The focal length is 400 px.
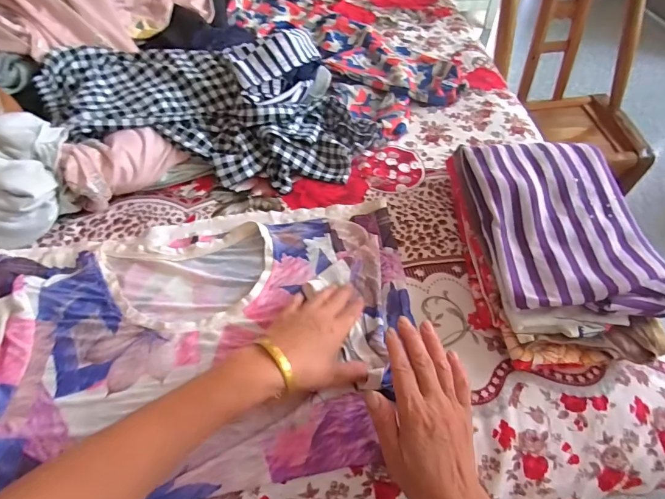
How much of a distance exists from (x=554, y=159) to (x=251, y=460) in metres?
0.48

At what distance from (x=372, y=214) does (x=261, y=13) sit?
59.9 centimetres

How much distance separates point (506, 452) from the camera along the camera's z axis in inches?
14.52

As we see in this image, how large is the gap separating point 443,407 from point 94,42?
0.72 meters

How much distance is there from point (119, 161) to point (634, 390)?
65.6 cm

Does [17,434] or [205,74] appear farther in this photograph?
[205,74]

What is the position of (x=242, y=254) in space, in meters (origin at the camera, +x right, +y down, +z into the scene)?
(-0.112, 0.006, 0.499)

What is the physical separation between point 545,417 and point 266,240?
0.36 metres

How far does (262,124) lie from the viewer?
1.887 ft

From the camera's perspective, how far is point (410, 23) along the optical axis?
84.7 centimetres

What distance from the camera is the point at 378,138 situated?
2.016 ft

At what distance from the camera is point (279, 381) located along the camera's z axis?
330 mm

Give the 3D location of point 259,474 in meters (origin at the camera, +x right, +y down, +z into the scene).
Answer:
(-0.065, 0.202, 0.352)

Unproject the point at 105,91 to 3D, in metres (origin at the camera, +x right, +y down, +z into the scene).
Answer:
(-0.316, -0.220, 0.567)

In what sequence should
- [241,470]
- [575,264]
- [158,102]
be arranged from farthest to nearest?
[158,102] > [575,264] > [241,470]

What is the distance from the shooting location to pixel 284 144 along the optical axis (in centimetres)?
57.4

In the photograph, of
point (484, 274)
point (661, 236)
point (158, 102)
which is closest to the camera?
point (484, 274)

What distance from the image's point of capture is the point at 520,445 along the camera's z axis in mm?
371

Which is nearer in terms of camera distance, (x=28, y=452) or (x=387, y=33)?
(x=28, y=452)

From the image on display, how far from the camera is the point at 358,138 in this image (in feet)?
1.98

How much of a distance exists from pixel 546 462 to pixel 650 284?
20.1cm

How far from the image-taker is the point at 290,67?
0.59m

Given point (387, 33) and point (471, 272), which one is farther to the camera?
point (387, 33)
